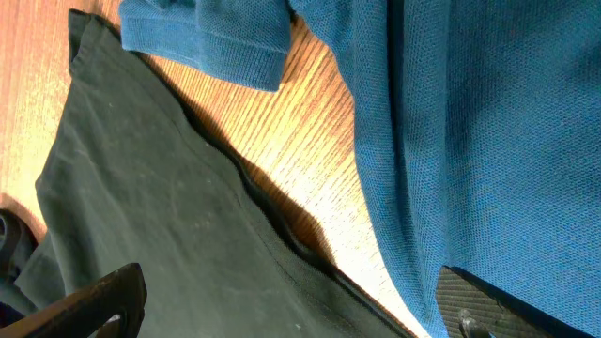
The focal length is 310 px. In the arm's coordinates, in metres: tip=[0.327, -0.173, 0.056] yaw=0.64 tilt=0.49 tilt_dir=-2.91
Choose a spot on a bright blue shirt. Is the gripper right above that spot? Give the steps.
Bright blue shirt: at (470, 113)
Spot straight below the gripper: (357, 208)
Gap right in the picture ≈ 0.043 m
Gap up in the picture ≈ 0.050 m
Picture right, in the arm's axes = (cos(yaw), sin(yaw)) = (cos(0.64), sin(0.64)) = (0.802, 0.597)
Picture up, in the arm's axes = (-sin(yaw), cos(yaw)) = (-0.597, 0.802)
Move = gap right × picture right + gap up × picture up = 0.043 × (0.802, 0.597) + 0.050 × (-0.597, 0.802) = (0.005, 0.066) m
New position = tip + move = (0.327, -0.173) + (0.005, 0.066) = (0.332, -0.107) m
Length of the move = √(0.005² + 0.066²) = 0.066 m
Lined up (within 0.02 m)? 0.066 ≥ 0.02, so no
